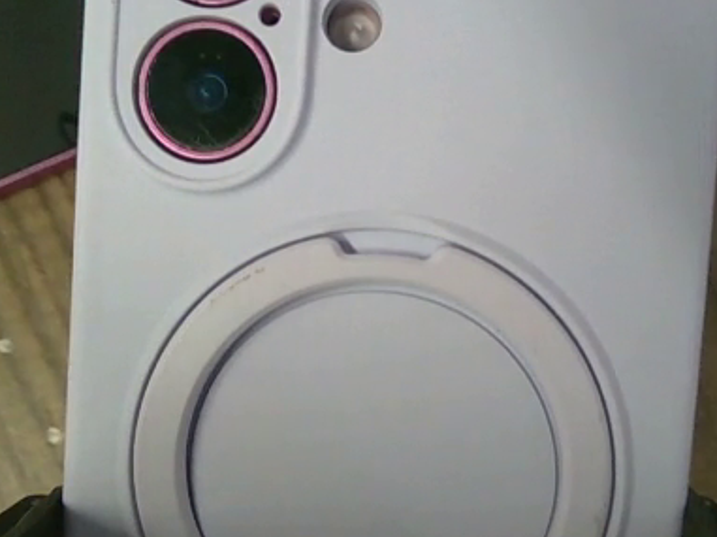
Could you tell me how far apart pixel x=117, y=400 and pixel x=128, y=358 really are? 0.5 cm
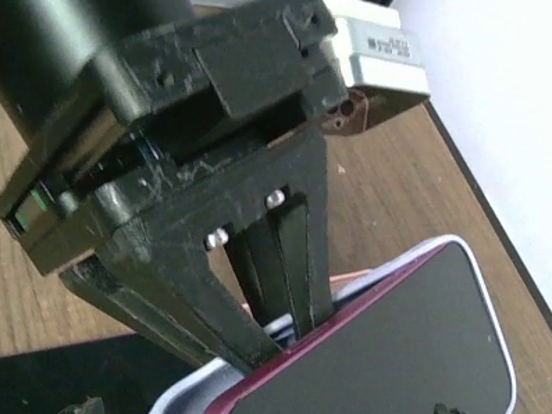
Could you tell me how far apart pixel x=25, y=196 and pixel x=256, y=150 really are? 6.2 cm
